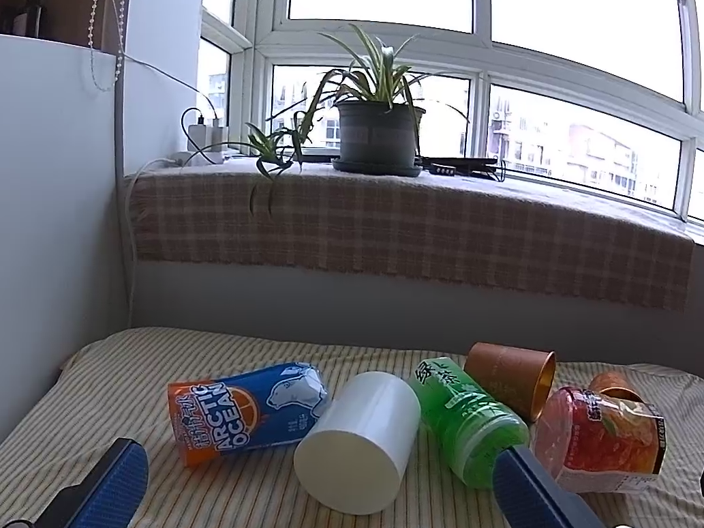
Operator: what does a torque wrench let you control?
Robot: how tightly a bolt is turned
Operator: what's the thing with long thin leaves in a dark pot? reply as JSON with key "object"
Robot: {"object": "potted plant"}
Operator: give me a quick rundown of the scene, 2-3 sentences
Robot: Several containers are lying on their sides on a striped sheet, with the gripper's fingers showing at the bottom edge. Behind them is a windowsill covered with a plaid cloth. Buildings are visible through the windows.
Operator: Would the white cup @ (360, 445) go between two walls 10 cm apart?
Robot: Yes
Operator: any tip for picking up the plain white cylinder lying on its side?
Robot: grip across its sides, it may roll
